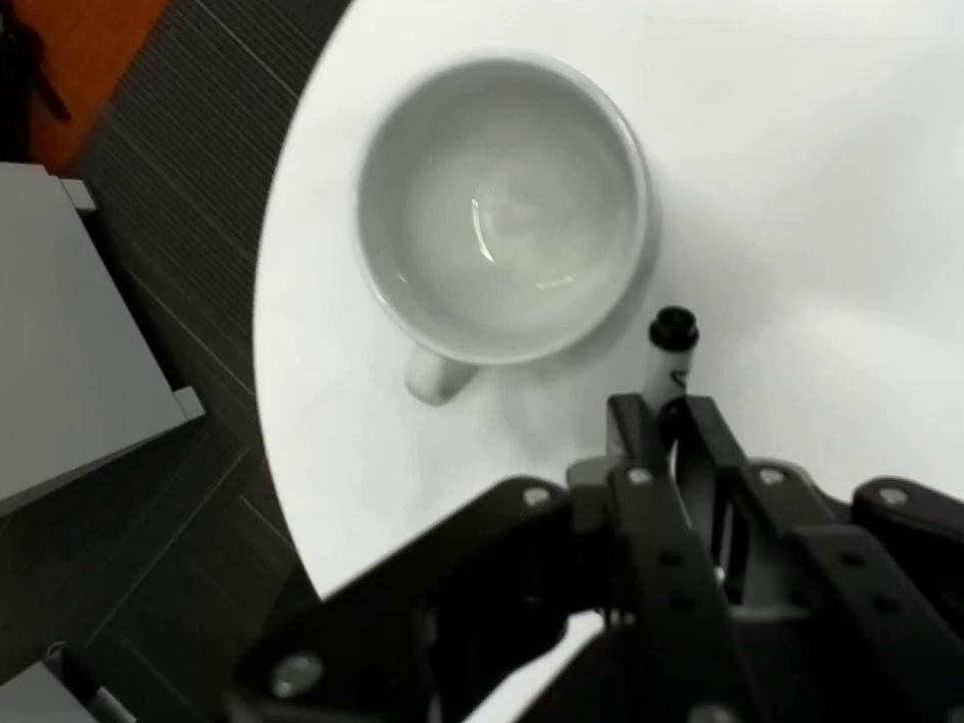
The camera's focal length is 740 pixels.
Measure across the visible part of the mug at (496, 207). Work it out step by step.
Physical size ~ 11.5 cm
Endpoints: (438, 72), (559, 351)
Apparent size = sqrt((559 - 438)**2 + (351 - 72)**2) = 304 px
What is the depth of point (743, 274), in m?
0.34
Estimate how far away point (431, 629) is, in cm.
9.4
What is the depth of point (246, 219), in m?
1.19
